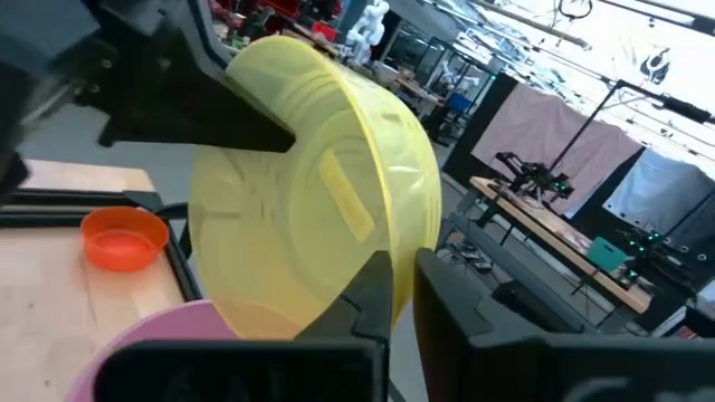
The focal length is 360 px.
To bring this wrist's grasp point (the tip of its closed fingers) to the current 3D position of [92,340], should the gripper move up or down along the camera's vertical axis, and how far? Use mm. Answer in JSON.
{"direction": "down", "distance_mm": 150}

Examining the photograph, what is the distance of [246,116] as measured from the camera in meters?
0.155

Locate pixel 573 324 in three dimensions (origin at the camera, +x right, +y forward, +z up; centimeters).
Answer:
(115.0, 191.5, -64.9)

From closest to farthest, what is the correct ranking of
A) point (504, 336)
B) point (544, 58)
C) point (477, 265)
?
point (504, 336) → point (477, 265) → point (544, 58)

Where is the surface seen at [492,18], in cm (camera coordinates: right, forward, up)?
(185.6, 498.7, 257.0)

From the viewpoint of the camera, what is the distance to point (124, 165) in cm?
211.4

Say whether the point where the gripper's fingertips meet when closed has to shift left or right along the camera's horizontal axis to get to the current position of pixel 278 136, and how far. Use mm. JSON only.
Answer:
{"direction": "left", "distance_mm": 47}

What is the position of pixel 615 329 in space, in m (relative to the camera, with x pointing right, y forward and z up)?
(1.454, 2.028, -0.721)

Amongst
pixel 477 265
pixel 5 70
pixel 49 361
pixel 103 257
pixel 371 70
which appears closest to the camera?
pixel 5 70

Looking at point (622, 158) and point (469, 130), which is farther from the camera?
point (469, 130)

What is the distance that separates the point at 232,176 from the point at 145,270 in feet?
1.597

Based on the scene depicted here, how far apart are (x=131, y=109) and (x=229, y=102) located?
37mm

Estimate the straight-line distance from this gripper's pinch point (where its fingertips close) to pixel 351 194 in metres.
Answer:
0.051

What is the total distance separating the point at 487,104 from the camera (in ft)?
16.353

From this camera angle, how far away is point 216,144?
0.160 metres

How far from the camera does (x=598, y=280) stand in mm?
1977

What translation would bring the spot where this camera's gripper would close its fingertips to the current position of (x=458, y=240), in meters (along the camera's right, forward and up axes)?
(0.796, 2.807, -0.285)

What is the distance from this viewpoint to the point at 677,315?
6.867 feet

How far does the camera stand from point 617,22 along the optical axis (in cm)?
400.5

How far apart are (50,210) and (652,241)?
9.246 feet

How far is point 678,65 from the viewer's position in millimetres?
3677

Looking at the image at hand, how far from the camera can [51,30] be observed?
10.3 centimetres

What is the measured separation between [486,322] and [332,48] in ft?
12.365

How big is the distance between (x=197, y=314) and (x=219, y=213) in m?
0.096

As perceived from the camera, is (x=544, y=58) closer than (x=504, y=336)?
No

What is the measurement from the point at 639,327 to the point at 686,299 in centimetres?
31.3

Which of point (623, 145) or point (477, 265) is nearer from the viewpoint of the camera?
point (477, 265)
